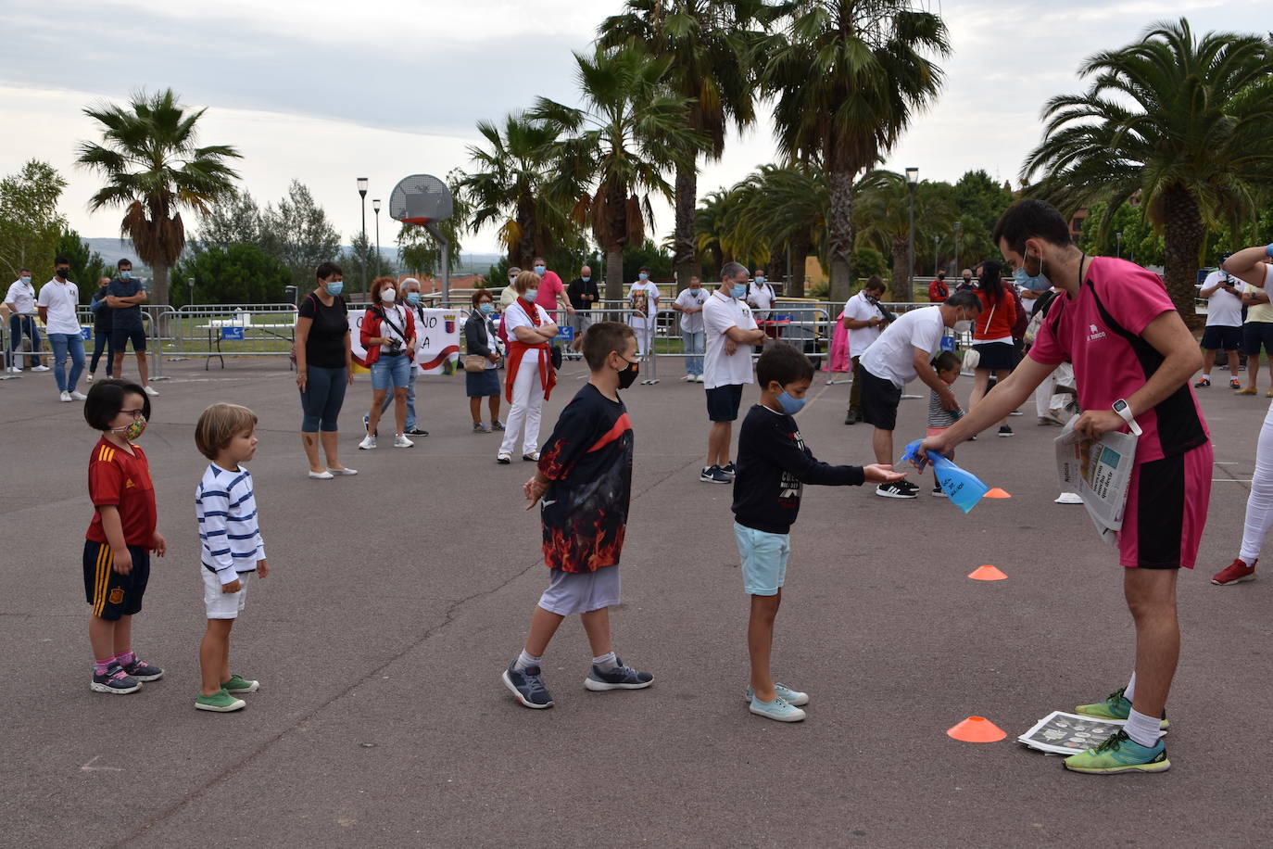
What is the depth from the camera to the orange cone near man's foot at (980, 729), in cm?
417.2
